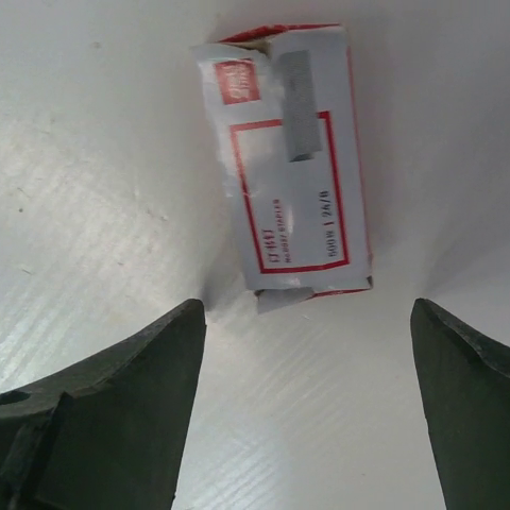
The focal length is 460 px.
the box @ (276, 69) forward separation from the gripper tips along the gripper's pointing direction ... 0.025 meters
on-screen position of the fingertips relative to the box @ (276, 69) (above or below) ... Below
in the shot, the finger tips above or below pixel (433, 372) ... Above
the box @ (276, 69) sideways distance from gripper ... Left 0.007 meters
